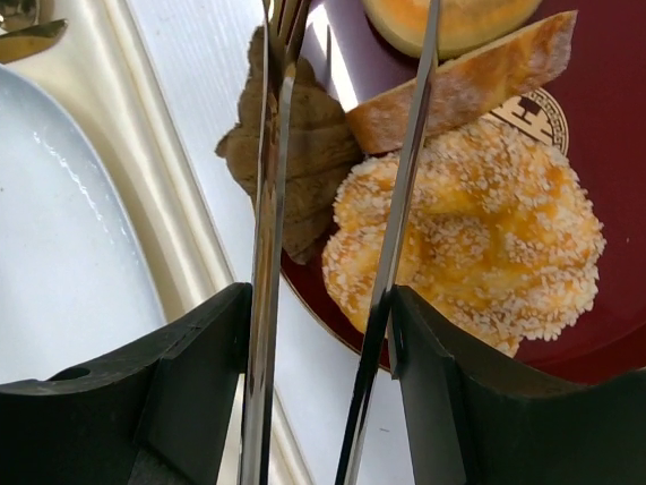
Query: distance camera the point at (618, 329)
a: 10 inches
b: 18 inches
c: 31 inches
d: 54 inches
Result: a
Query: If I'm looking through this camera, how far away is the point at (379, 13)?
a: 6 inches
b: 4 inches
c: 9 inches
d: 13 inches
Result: c
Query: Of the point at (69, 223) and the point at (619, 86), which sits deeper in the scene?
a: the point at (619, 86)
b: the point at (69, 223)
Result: b
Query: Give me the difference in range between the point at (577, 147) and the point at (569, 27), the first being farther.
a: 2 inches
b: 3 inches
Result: b
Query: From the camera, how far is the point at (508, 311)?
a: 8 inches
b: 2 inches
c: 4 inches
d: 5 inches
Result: a
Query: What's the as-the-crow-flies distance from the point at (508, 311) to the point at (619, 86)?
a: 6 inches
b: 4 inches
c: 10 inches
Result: a
